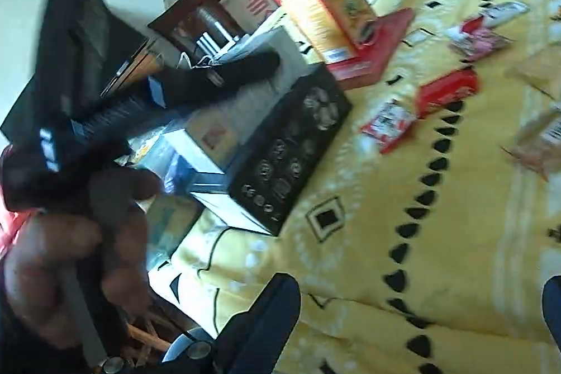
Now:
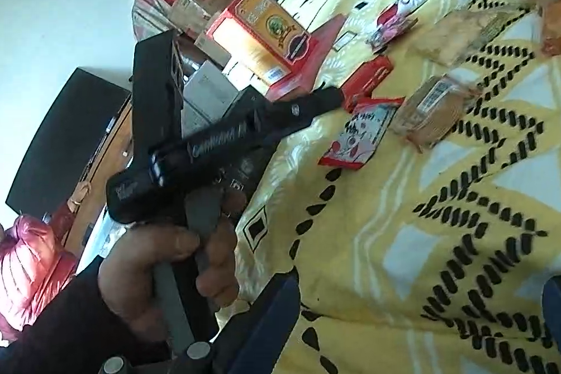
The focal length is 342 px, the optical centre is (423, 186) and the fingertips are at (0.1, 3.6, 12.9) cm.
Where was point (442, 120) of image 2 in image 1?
out of view
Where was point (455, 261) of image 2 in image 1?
out of view
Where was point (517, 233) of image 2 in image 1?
out of view
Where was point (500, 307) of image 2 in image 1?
out of view
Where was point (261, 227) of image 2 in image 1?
[334, 218]
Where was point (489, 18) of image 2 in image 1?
out of view
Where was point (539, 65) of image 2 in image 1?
out of view
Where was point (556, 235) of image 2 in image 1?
out of view
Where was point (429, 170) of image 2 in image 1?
[554, 198]
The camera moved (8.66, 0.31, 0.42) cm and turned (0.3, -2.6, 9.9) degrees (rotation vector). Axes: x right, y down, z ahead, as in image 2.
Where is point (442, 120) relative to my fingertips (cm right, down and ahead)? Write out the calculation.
In image 1: out of view, so can't triangulate
Depth ≈ 20.5 cm
Right of the camera = (x - centre x) · depth / focal length = (442 - 423) · 20.5 / 342 = 1.1 cm
Down from the camera = (y - centre y) · depth / focal length = (120 - 186) · 20.5 / 342 = -4.0 cm
Offset = (right, down, depth) - fingertips = (1.1, -4.0, 20.5) - (0.1, 3.6, 12.9) = (1.0, -7.6, 7.6) cm
Between the fingers? no
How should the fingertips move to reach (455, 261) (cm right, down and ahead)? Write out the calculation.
In image 1: out of view, so can't triangulate
Depth ≈ 13.2 cm
Right of the camera = (x - centre x) · depth / focal length = (455 - 423) · 13.2 / 342 = 1.2 cm
Down from the camera = (y - centre y) · depth / focal length = (261 - 186) · 13.2 / 342 = 2.9 cm
Offset = (right, down, depth) - fingertips = (1.2, 2.9, 13.2) - (0.1, 3.6, 12.9) = (1.1, -0.7, 0.3) cm
Between the fingers? yes
